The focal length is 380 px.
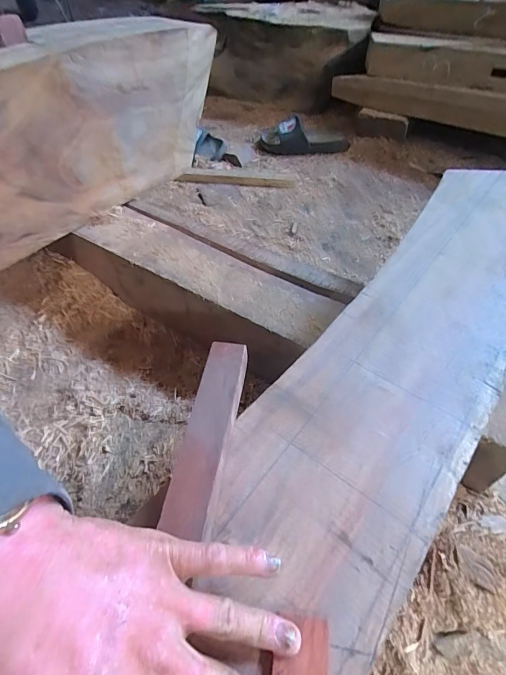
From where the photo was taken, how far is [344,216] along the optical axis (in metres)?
0.881

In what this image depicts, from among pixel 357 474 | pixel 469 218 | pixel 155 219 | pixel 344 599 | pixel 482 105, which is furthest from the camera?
pixel 482 105

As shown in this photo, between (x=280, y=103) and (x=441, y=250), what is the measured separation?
120.6cm

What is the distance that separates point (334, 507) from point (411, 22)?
54.21 inches

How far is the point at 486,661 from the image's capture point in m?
0.355

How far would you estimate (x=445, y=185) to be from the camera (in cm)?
54.4

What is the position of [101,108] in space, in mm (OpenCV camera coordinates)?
(-227, -344, 565)

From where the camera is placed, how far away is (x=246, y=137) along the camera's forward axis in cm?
121.9

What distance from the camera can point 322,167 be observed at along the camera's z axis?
1.059 metres

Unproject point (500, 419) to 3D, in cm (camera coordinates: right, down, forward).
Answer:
(25.4, 8.5, 38.6)

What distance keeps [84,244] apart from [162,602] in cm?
59.1

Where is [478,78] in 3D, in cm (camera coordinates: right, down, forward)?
(57.1, -65.4, 95.0)

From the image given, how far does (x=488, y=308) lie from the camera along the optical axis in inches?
15.19

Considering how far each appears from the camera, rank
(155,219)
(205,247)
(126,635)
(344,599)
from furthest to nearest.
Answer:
(155,219)
(205,247)
(344,599)
(126,635)

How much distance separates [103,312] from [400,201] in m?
0.733

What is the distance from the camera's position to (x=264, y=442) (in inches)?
11.85

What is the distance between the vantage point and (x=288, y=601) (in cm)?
23.3

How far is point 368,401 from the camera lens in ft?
1.056

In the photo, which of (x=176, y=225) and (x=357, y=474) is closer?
(x=357, y=474)

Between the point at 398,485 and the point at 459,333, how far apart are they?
17.2cm

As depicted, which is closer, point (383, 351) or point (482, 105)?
point (383, 351)

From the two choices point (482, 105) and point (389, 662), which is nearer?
point (389, 662)

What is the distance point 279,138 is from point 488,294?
2.980ft
